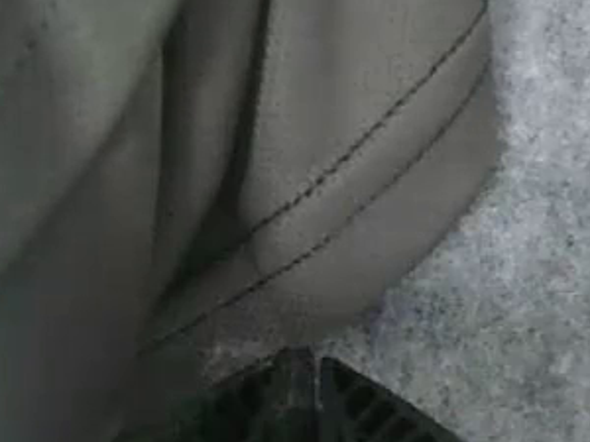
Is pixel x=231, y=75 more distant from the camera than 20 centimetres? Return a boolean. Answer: False
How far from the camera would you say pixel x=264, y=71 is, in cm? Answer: That's 12.8 centimetres.
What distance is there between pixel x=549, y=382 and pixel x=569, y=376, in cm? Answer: Best guess: 0.3 centimetres.
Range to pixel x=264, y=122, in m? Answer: Approximately 0.128 metres.
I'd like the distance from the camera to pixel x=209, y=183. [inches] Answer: Estimated at 5.0 inches.
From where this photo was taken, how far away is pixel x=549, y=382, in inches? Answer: Estimated at 5.3 inches.
